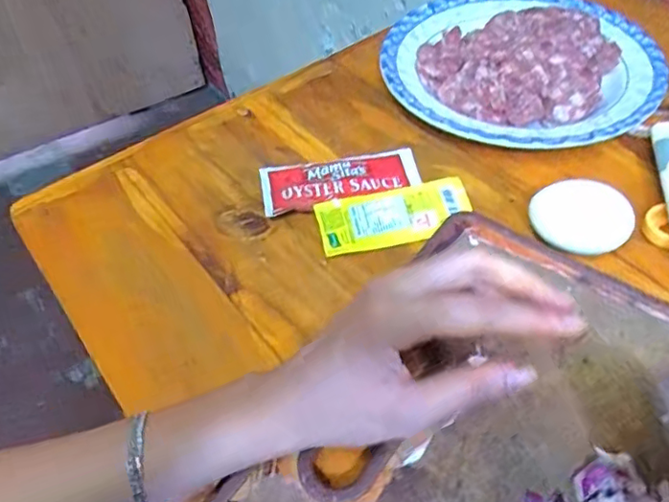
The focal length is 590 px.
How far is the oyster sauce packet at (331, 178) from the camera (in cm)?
43.4
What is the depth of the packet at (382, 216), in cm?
41.0
